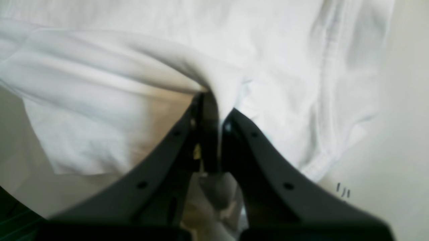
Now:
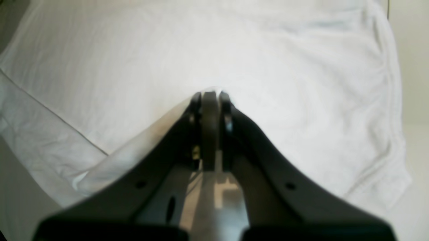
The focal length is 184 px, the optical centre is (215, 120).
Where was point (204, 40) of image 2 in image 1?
out of view
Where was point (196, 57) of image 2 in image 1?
out of view
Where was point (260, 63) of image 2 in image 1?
out of view
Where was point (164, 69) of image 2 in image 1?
out of view
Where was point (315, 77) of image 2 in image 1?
out of view
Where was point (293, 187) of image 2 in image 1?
on the gripper
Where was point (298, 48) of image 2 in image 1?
out of view
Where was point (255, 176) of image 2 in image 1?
on the gripper
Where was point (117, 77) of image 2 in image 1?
out of view
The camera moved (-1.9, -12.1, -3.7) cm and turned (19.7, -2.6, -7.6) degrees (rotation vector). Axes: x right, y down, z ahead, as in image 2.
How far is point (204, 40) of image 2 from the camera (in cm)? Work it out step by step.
In image 1: out of view, so can't triangulate
Depth by eye ≈ 24.2 cm
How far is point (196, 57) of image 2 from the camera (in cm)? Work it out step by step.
In image 1: out of view, so can't triangulate
Depth by eye ≈ 23.9 cm
